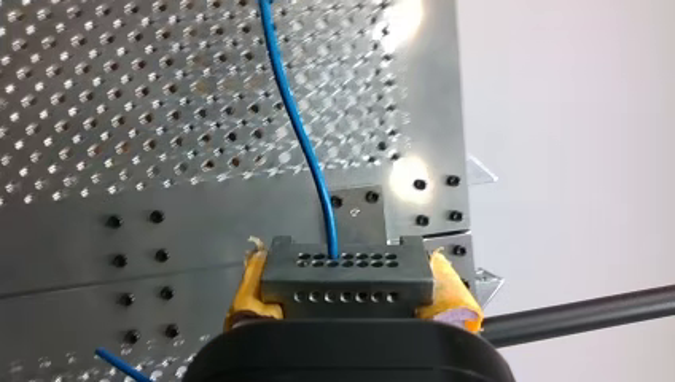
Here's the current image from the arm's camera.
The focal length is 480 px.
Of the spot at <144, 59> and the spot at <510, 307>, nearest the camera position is the spot at <144, 59>.
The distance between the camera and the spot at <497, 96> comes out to 41.9 centimetres.
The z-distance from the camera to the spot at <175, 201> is 37.2 centimetres.
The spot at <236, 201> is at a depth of 37.9 centimetres.
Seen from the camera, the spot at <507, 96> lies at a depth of 42.0 centimetres.
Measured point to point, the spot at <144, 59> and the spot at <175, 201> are 10.8 centimetres apart.
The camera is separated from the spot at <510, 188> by 43.0 centimetres.
